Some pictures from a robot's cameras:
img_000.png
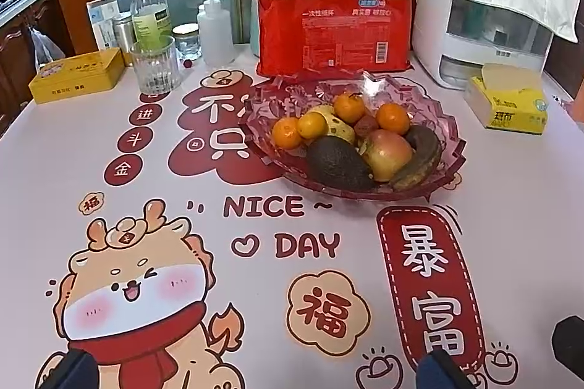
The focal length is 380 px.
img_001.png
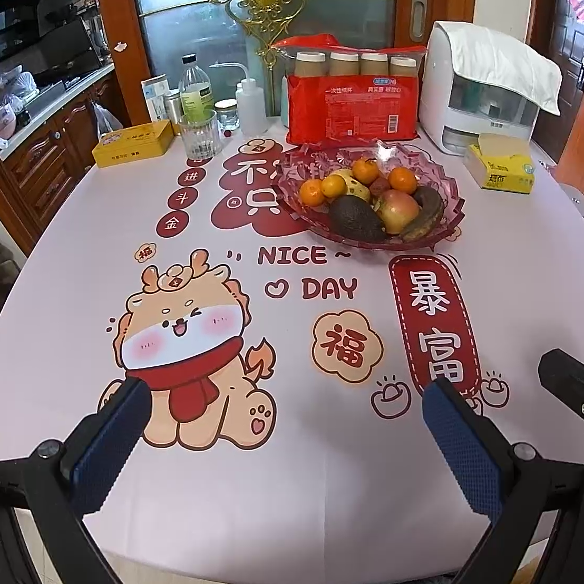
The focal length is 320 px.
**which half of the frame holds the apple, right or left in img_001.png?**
right

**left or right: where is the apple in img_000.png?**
right

